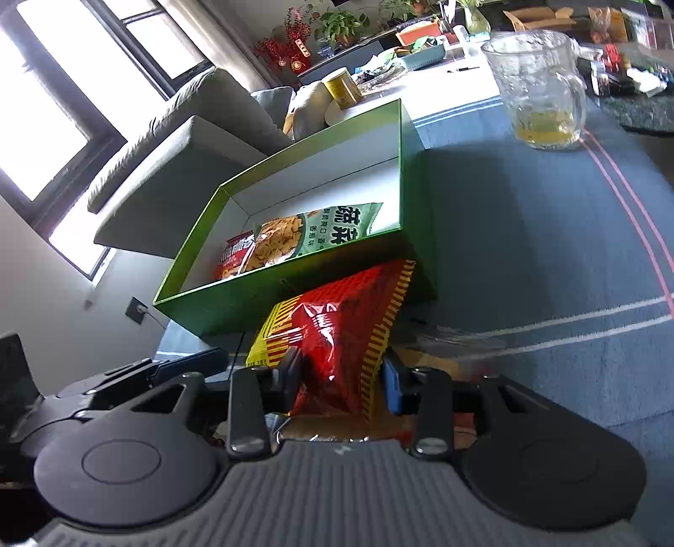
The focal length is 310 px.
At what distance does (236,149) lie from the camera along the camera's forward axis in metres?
0.566

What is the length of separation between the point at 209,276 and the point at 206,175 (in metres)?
0.304

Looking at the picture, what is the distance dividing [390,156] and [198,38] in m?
2.260

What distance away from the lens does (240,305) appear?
0.249 m

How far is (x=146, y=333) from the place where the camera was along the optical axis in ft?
3.496

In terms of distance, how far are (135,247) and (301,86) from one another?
1.907 meters

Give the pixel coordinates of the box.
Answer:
(291, 290)

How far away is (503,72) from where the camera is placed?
0.614ft

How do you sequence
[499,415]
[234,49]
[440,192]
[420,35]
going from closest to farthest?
[499,415], [440,192], [420,35], [234,49]

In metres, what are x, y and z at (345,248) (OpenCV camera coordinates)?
(0.003, -0.018, 0.174)

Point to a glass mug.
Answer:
(544, 88)

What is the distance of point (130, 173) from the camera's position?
596mm

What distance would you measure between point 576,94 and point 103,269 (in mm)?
1363

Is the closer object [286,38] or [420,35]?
[420,35]

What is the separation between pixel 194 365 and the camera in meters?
0.197

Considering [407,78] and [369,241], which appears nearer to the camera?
[369,241]

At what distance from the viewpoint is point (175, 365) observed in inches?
7.42

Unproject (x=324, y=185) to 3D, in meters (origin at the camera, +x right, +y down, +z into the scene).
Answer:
(-0.020, -0.117, 0.377)

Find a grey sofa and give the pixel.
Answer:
[177, 143]

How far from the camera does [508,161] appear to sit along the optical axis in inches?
9.41
